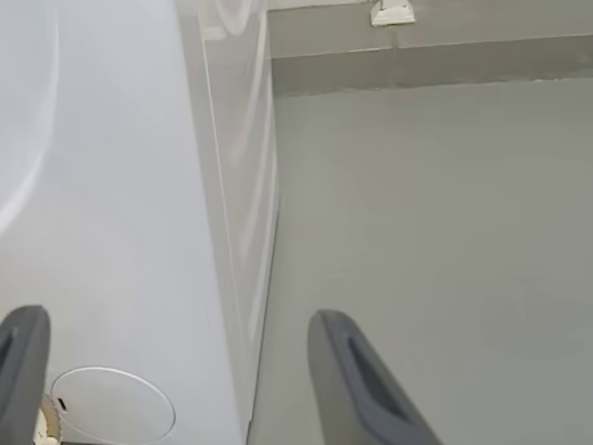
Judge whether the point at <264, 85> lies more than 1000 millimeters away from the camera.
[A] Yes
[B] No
[B] No
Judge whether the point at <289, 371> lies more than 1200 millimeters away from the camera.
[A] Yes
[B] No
[B] No
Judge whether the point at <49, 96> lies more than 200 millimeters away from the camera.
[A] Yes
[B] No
[A] Yes
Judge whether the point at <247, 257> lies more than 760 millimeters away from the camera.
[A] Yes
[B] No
[B] No
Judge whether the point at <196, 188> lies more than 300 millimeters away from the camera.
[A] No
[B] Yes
[B] Yes
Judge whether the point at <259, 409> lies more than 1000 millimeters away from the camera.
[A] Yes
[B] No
[B] No
